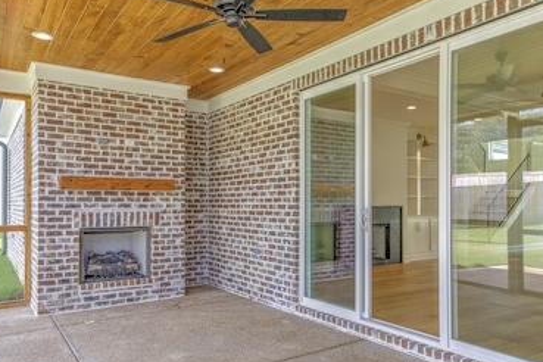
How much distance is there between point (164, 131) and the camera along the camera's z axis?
18.1ft

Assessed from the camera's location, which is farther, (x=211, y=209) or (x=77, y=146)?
(x=211, y=209)

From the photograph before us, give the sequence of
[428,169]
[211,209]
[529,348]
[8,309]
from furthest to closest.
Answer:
[428,169], [211,209], [8,309], [529,348]

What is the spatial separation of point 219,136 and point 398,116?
7.94 feet

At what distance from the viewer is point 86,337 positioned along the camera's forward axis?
3.82 meters

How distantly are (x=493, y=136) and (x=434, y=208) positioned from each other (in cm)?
495

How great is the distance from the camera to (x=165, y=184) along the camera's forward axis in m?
5.45

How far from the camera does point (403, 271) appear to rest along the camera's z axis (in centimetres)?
676

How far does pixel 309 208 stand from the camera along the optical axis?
470cm

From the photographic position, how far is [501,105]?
10.8 feet

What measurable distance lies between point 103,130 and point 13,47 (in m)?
1.21

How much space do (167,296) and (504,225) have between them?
12.5 feet

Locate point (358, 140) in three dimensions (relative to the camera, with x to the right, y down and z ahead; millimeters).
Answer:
(808, -372, 4207)

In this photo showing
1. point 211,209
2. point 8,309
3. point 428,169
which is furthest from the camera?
point 428,169

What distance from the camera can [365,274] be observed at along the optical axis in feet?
13.4

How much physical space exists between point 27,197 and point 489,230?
15.8ft

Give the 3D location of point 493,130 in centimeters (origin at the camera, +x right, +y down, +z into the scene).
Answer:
(161, -36, 329)

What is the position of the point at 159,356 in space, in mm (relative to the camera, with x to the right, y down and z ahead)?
(-864, 1358, 3341)

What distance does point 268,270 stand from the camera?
5097 millimetres

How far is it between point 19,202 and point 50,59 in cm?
176

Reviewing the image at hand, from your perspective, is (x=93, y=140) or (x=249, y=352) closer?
(x=249, y=352)

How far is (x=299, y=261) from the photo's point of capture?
15.3ft

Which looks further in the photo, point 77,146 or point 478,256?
point 77,146
